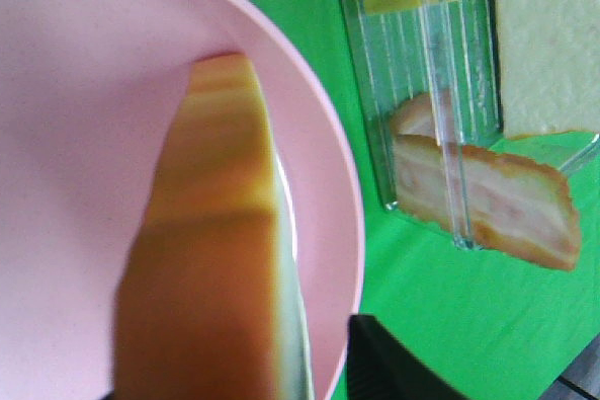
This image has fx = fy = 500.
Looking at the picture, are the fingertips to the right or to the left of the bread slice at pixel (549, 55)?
left
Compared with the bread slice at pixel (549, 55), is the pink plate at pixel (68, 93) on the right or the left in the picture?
left
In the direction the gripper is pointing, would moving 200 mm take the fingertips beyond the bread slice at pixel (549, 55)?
yes
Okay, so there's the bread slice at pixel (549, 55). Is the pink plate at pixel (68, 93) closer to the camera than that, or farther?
closer
